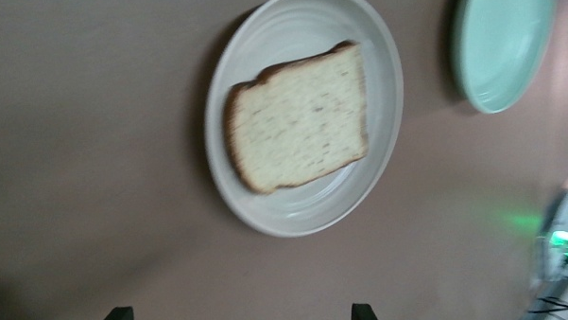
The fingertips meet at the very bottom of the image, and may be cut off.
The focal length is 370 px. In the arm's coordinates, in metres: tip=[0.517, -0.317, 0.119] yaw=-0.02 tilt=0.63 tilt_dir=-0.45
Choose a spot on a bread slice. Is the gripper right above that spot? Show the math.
Bread slice: at (296, 121)
Spot straight below the gripper: (154, 212)
Error right in the picture ≈ 0.118 m
Error up in the picture ≈ 0.053 m
Picture right, in the arm's axes = (cos(yaw), sin(yaw)) = (cos(-0.02), sin(-0.02)) = (1.000, -0.020)
Picture up, in the arm's axes = (-sin(yaw), cos(yaw)) = (0.020, 1.000)
Move = error right × picture right + error up × picture up = 0.118 × (1.000, -0.020) + 0.053 × (0.020, 1.000) = (0.119, 0.051) m
Goal = tip + move = (0.517, -0.317) + (0.119, 0.051) = (0.636, -0.266) m
Distance to move = √(0.119² + 0.051²) = 0.129 m
Lined up (within 0.02 m)? 0.129 ≥ 0.02, so no
